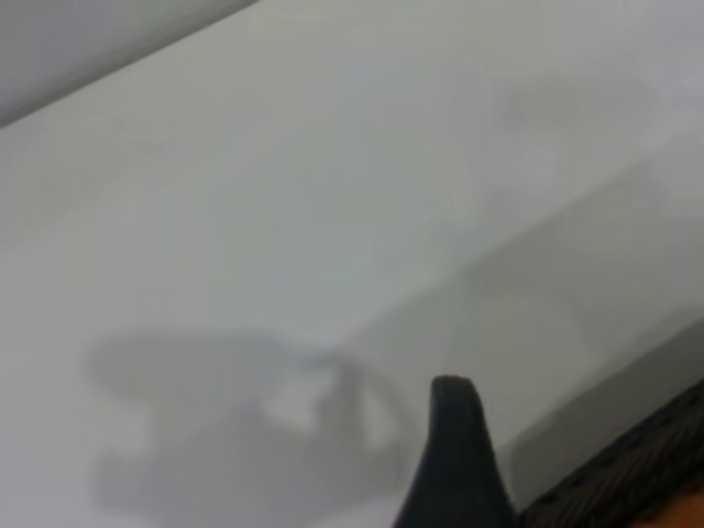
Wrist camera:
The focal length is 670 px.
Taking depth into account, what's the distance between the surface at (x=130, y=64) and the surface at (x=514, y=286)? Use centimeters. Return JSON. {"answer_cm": 25.0}
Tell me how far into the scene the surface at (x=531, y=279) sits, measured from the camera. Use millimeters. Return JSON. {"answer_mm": 392}
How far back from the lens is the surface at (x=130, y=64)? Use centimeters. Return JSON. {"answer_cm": 37.9}
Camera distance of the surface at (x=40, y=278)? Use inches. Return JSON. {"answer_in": 13.8}
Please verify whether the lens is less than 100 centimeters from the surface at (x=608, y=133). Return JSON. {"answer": true}
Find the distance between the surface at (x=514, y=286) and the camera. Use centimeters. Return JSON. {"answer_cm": 39.0}
